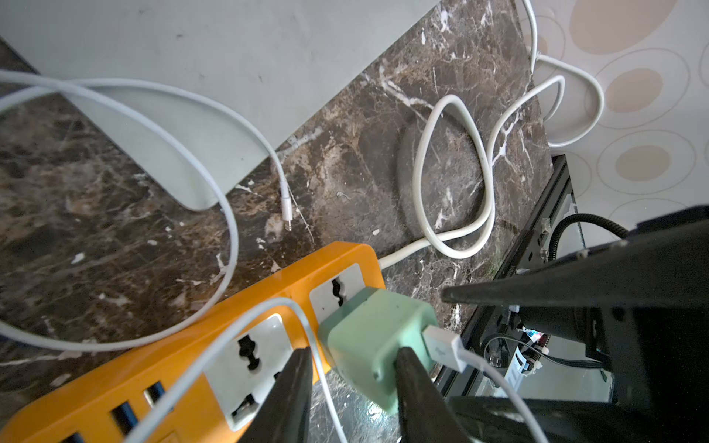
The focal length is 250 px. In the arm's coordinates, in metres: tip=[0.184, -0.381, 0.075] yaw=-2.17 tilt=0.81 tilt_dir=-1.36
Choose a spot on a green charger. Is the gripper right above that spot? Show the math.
Green charger: at (373, 337)
Where the gripper would land: (351, 361)
Error right in the image ≈ 0.010 m
Error up in the image ≈ 0.006 m
Image right, in the arm's axes = (cos(yaw), sin(yaw)) = (cos(-2.17), sin(-2.17)) = (-0.564, -0.826)
Image up, in the arm's axes = (-sin(yaw), cos(yaw)) = (0.826, -0.564)
Move = error right × image right + error up × image up = 0.010 × (-0.564, -0.826) + 0.006 × (0.826, -0.564) = (-0.001, -0.012) m
Goal = tip + move = (0.184, -0.381) + (-0.001, -0.012) = (0.183, -0.393) m
Distance to move = √((-0.001)² + (-0.012)²) = 0.012 m
Lined up (within 0.02 m)? 0.012 < 0.02, so yes
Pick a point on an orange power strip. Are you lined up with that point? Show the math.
Orange power strip: at (116, 379)
Where the gripper would land: (351, 361)
Error right in the image ≈ -0.072 m
Error up in the image ≈ -0.002 m
Image right, in the arm's axes = (cos(yaw), sin(yaw)) = (cos(-2.17), sin(-2.17)) = (-0.564, -0.826)
Image up, in the arm's axes = (-sin(yaw), cos(yaw)) = (0.826, -0.564)
Move = error right × image right + error up × image up = -0.072 × (-0.564, -0.826) + (-0.002) × (0.826, -0.564) = (0.039, 0.061) m
Goal = tip + move = (0.184, -0.381) + (0.039, 0.061) = (0.223, -0.320) m
Distance to move = √(0.039² + 0.061²) = 0.072 m
Lined up (within 0.02 m)? 0.072 ≥ 0.02, so no
